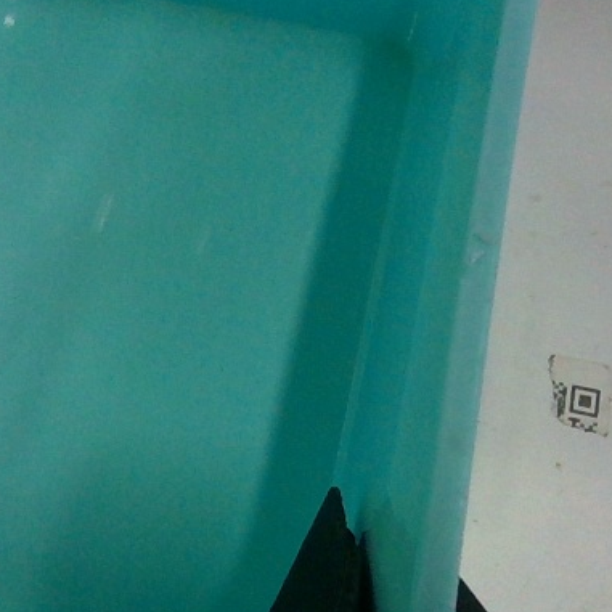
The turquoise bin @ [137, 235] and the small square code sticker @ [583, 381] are 12.9 centimeters apart.
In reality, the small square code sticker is 1.6 centimeters wide.
